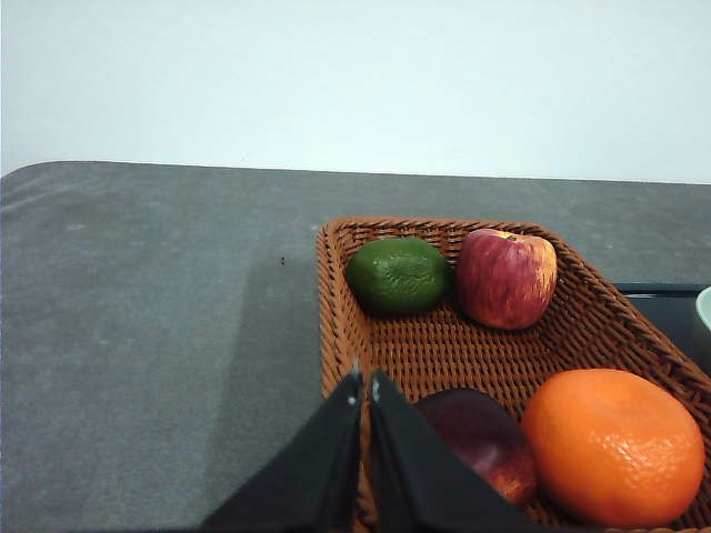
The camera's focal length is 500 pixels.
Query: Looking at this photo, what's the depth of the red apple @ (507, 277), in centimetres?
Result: It's 34.2 cm away.
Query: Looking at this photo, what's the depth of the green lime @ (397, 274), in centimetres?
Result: It's 35.5 cm away.
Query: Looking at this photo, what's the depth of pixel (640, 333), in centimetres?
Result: It's 29.9 cm away.
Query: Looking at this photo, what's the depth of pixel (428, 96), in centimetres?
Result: It's 69.8 cm away.
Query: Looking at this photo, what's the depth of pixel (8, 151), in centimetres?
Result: It's 67.9 cm away.
